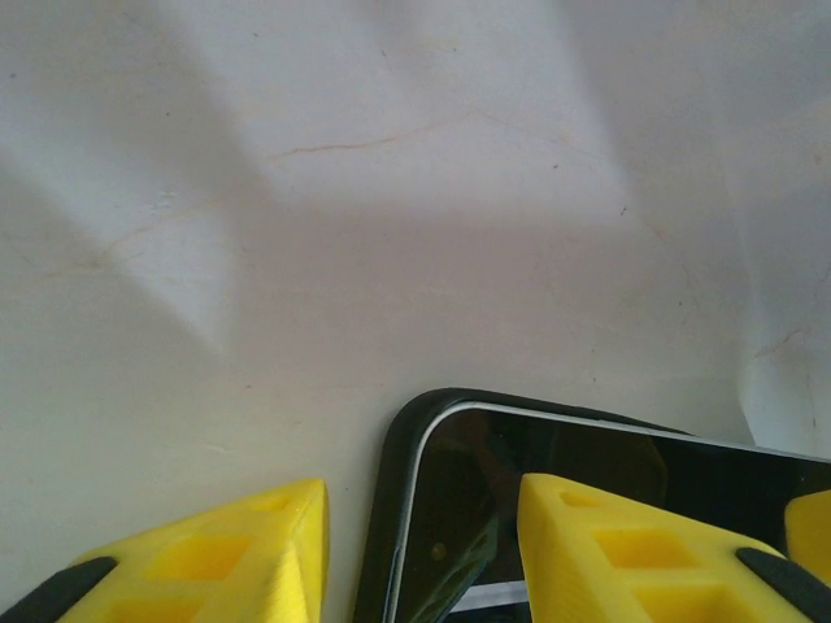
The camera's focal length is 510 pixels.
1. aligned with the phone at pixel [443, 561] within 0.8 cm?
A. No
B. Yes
A.
